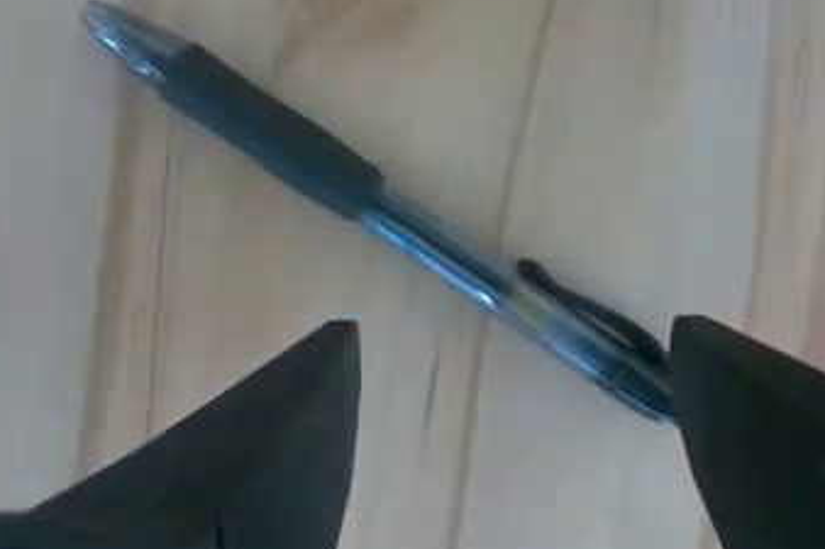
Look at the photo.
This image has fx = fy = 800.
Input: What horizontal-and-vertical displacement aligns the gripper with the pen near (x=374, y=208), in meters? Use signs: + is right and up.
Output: [-0.023, 0.005]
